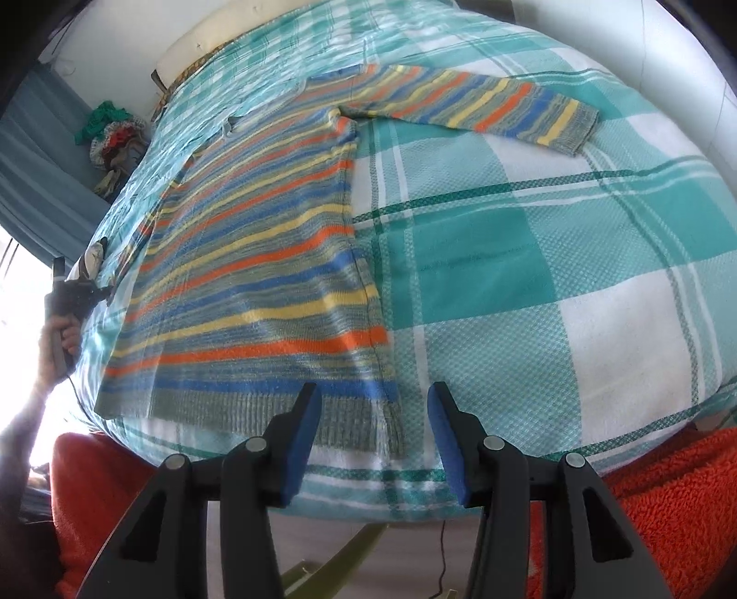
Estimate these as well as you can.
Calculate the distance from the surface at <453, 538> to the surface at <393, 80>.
821 mm
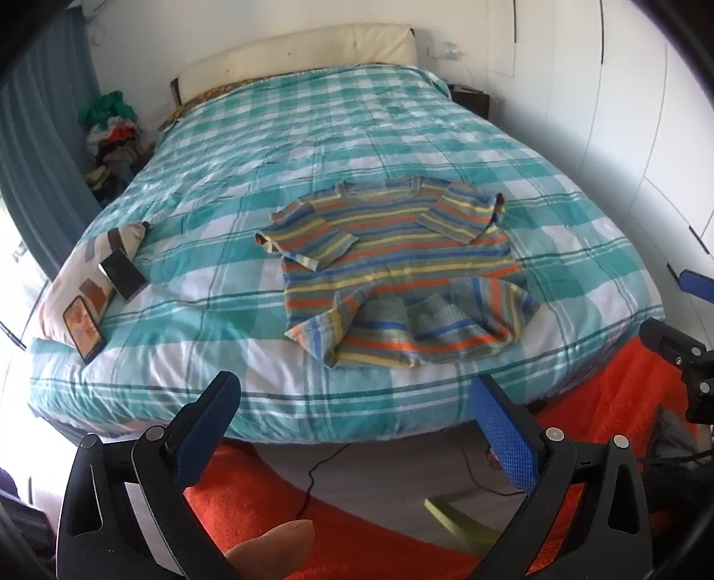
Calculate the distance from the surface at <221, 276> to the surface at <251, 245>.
84 mm
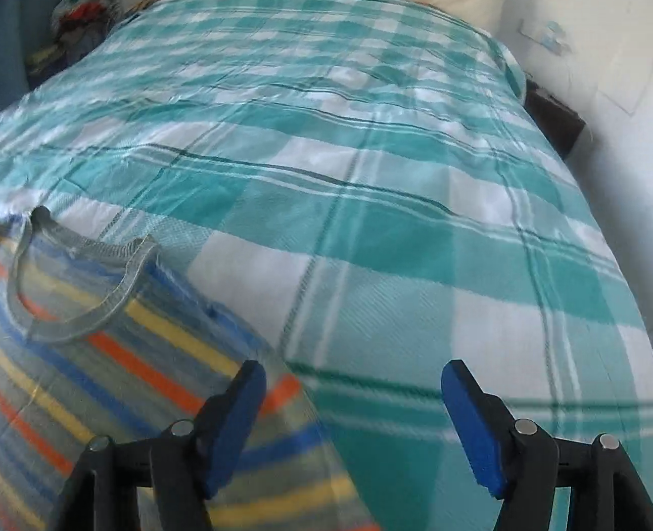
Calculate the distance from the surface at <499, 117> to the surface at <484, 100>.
101 mm
